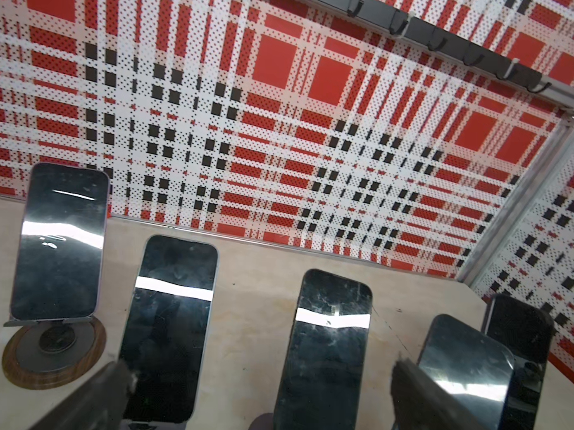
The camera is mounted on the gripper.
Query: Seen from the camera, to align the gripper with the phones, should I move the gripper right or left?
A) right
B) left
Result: B) left
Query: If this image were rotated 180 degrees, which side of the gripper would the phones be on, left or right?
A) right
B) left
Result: A) right
